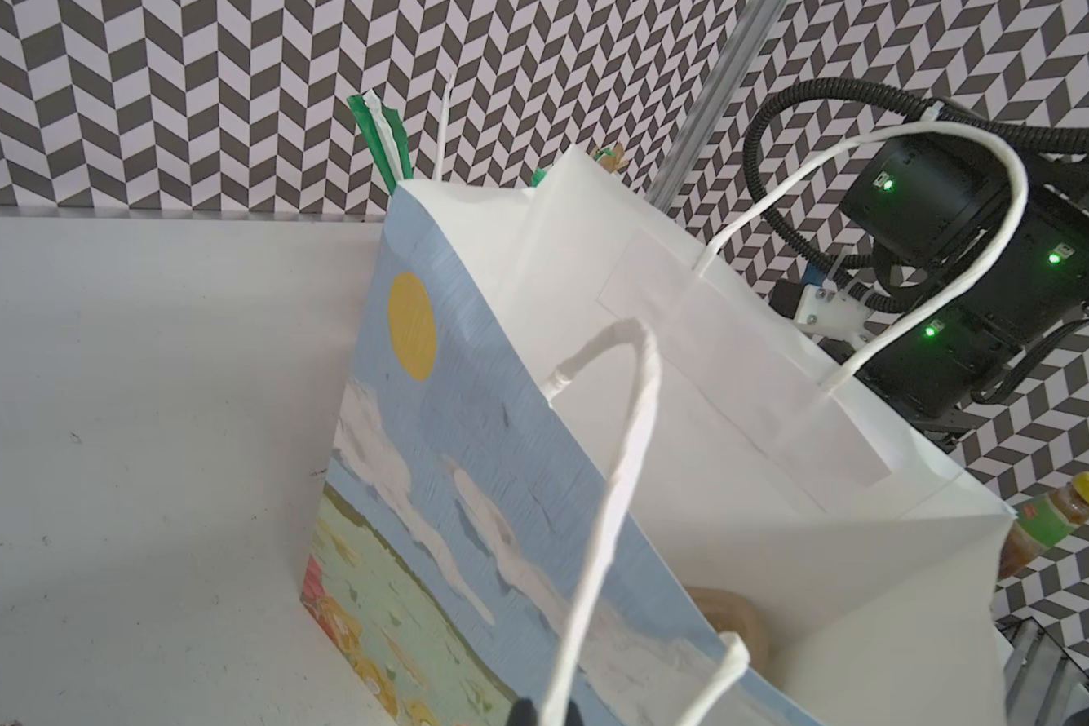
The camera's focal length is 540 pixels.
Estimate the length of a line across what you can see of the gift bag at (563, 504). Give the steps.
True span: about 29.9 cm
Opposite edges: (320, 504), (1002, 504)
Span in pixels = 1002 - 320 = 682 px
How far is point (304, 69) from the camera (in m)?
0.495
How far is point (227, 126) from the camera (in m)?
0.492
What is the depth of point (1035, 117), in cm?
57.6
